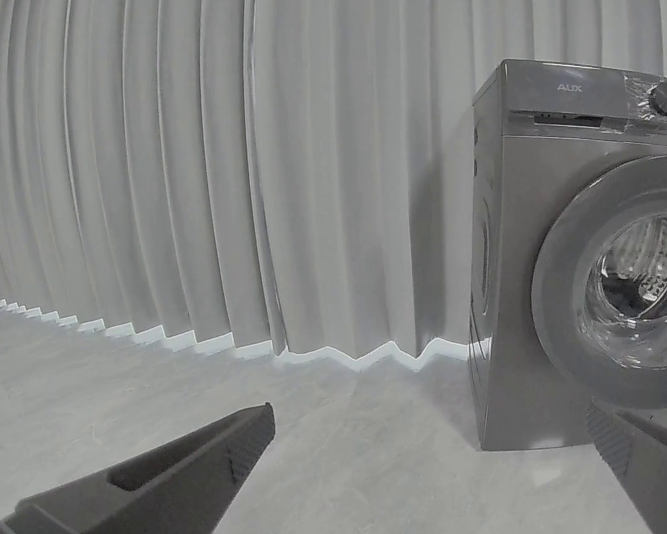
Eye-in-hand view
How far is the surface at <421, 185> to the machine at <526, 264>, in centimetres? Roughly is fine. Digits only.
47

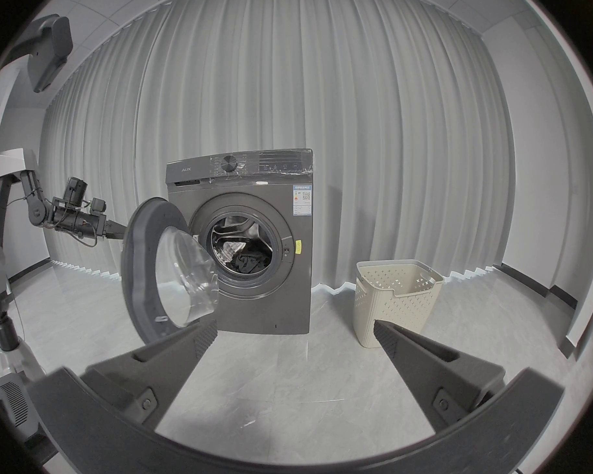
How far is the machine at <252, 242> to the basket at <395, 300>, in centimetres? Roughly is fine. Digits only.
75

